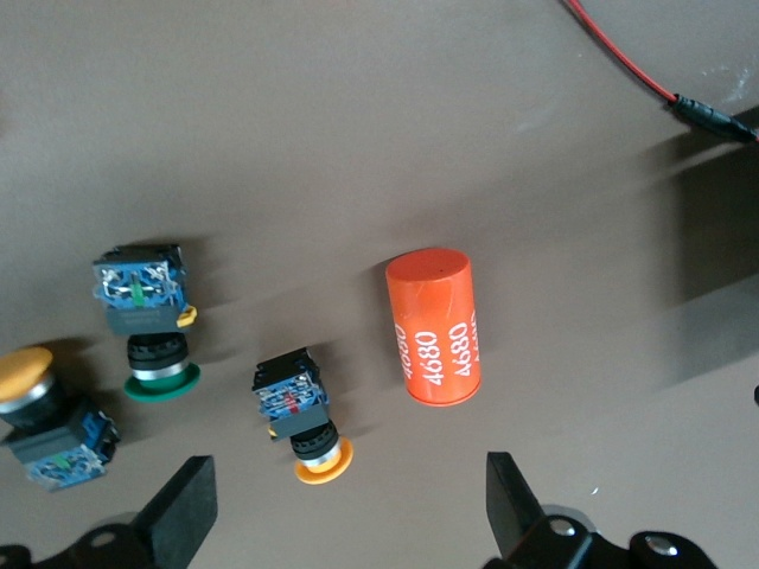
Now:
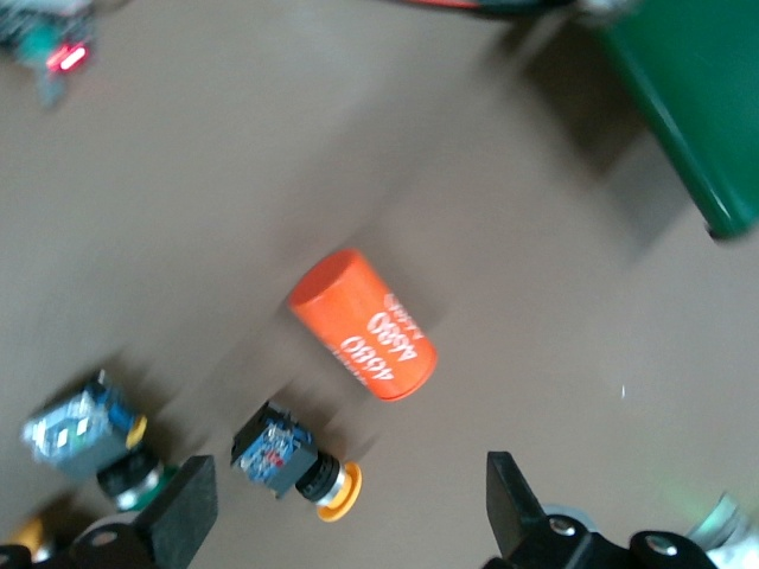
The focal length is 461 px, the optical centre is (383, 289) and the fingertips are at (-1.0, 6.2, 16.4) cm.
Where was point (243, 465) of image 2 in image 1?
[262, 395]
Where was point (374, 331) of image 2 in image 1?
[451, 337]
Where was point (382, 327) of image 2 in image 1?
[458, 337]
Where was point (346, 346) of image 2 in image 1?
[419, 337]
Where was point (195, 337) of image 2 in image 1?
[279, 258]
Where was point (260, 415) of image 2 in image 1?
[294, 357]
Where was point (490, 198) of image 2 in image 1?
[589, 269]
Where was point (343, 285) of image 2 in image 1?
[446, 283]
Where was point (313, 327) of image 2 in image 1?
[396, 306]
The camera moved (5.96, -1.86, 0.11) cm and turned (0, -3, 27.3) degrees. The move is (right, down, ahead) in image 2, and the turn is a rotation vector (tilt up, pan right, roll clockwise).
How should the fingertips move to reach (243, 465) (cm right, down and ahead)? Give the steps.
In image 1: (262, 395)
Lens distortion: small
Corrected for the turn = (262, 395) rotated by (0, 3, -27.3) degrees = (348, 432)
Shift in x = 348 - 243 = 105 px
Pixels from centre = 348 - 383 = -35 px
Depth = (focal length × move right - pixels from centre × move ahead) / shift = (461 × 5.96 - (-35) × 0.11) / 105 = (2747.56 - (-3.85)) / 105 = 2751.41 / 105 = 26.2 cm
Right of the camera = (x - centre x) × depth / focal length = (243 - 383) × 26.2 / 461 = -8.0 cm
Down from the camera = (y - centre y) × depth / focal length = (465 - 289) × 26.2 / 461 = 10.0 cm
Offset = (right, down, depth) - fingertips = (-8.0, 10.0, 26.2) - (-1.0, 6.2, 16.4) = (-7.0, 3.8, 9.8) cm
If I closed now, would that point be between the fingertips? no
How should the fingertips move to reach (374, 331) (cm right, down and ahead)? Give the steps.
In image 1: (451, 337)
Lens distortion: small
Corrected for the turn = (451, 337) rotated by (0, 3, -27.3) degrees = (490, 295)
Shift in x = 490 - 374 = 116 px
Pixels from centre = 490 - 383 = 107 px
Depth = (focal length × move right - pixels from centre × move ahead) / shift = (461 × 5.96 - 107 × 0.11) / 116 = (2747.56 - 11.77) / 116 = 2735.79 / 116 = 23.6 cm
Right of the camera = (x - centre x) × depth / focal length = (374 - 383) × 23.6 / 461 = -0.5 cm
Down from the camera = (y - centre y) × depth / focal length = (331 - 289) × 23.6 / 461 = 2.2 cm
Offset = (right, down, depth) - fingertips = (-0.5, 2.2, 23.6) - (-1.0, 6.2, 16.4) = (0.5, -4.0, 7.2) cm
If I closed now, would that point be between the fingertips? no
